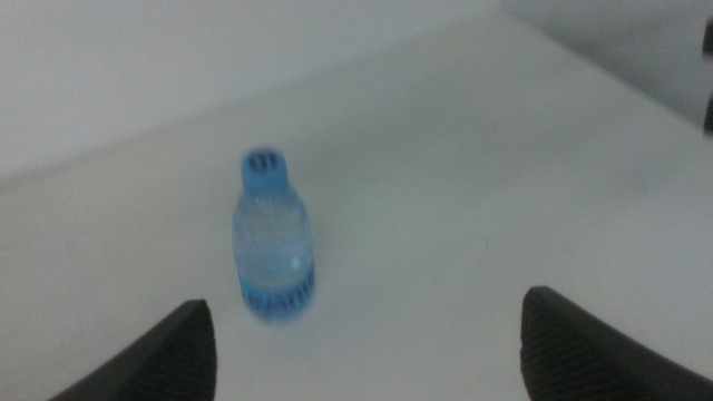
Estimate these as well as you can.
In a NumPy image array indexed as img[row, col] with row 0 at the top, is the row index of the bottle seen at (x=273, y=289) smaller than that of the blue cap seen at (x=263, y=167)?
a) yes
b) no
Answer: b
If a gripper carried one of them right in front of its camera, which would leave more of the scene visible, the blue cap seen at (x=263, y=167) or the bottle seen at (x=273, y=289)?
a) the blue cap
b) the bottle
Answer: a
Trimming the picture strip by strip from its bottom, does the bottle seen at (x=273, y=289) survive longer than the blue cap seen at (x=263, y=167)?
a) no
b) yes
Answer: a
